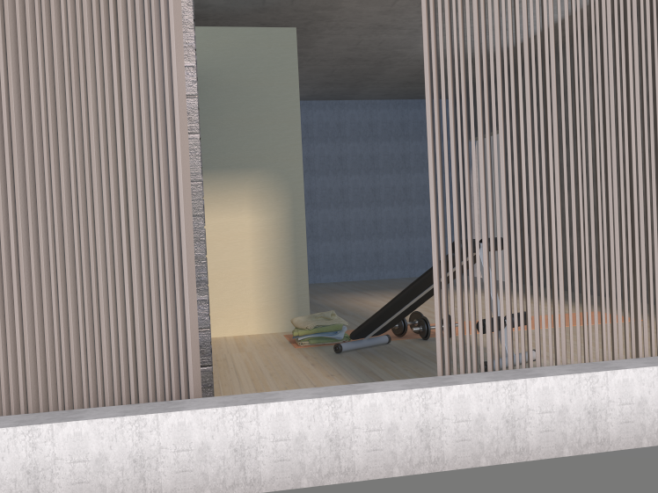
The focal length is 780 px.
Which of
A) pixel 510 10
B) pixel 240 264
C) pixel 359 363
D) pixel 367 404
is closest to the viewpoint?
pixel 367 404

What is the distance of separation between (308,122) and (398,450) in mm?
9389

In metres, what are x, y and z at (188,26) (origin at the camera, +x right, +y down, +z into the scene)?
(-0.59, -0.93, 3.35)

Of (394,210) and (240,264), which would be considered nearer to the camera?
(240,264)

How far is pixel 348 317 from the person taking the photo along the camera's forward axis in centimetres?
727

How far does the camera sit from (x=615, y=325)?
3.17 m

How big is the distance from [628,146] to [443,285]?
101cm

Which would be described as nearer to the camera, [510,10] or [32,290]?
[32,290]

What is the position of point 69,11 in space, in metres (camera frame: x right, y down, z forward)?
(-0.90, -0.82, 2.78)

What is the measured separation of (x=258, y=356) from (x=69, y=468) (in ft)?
9.02

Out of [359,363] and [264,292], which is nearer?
[359,363]

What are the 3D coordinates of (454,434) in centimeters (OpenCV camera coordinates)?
(46, 69, 283)

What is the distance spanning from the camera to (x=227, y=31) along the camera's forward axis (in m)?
6.37

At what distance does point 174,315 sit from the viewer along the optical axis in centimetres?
288

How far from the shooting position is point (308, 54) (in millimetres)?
8663

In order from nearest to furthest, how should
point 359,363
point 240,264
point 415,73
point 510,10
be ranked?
point 510,10
point 359,363
point 240,264
point 415,73

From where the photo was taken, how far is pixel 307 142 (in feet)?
38.7

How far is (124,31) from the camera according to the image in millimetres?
2816

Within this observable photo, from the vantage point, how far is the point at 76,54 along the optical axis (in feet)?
9.19

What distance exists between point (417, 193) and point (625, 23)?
894 centimetres

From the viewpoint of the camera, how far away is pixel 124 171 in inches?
112

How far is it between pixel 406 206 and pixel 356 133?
1378 mm

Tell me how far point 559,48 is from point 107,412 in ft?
7.23
